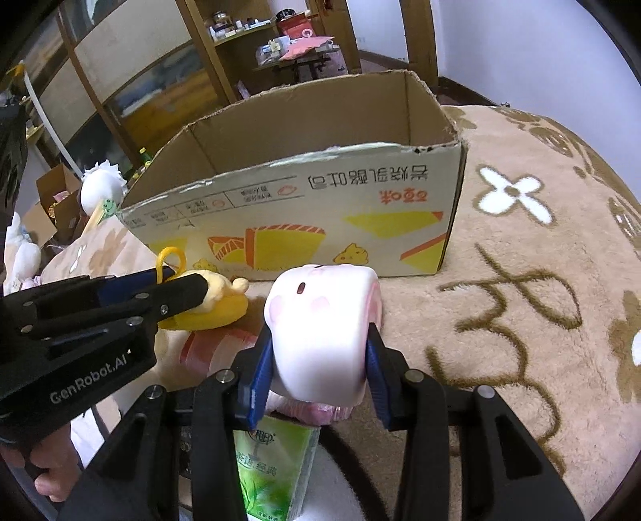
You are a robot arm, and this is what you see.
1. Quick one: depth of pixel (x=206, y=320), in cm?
about 13.8 centimetres
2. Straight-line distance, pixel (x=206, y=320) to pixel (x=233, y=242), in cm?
about 5.7 centimetres
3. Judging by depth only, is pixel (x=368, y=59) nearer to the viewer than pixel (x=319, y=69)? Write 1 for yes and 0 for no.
0
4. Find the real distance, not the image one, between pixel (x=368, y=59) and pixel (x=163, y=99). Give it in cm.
about 148.3 centimetres
